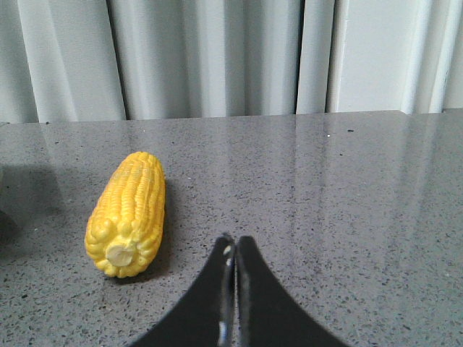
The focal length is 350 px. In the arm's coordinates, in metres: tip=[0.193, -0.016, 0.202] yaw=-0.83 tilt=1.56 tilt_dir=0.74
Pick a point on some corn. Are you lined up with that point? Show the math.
Corn: at (126, 212)
Spot straight below the gripper: below the picture
Offset right in the picture ≈ -0.072 m
Offset up in the picture ≈ 0.109 m
Picture right, in the arm's axes = (cos(yaw), sin(yaw)) = (cos(-0.83), sin(-0.83)) = (0.675, -0.738)
Picture up, in the arm's axes = (-sin(yaw), cos(yaw)) = (0.738, 0.675)
Move = offset right × picture right + offset up × picture up = -0.072 × (0.675, -0.738) + 0.109 × (0.738, 0.675) = (0.032, 0.127) m
Target = tip + move = (0.193, -0.016) + (0.032, 0.127) = (0.225, 0.111) m
Distance to move = √(0.032² + 0.127²) = 0.131 m
Lined up (within 0.02 m)? 0.131 ≥ 0.02, so no
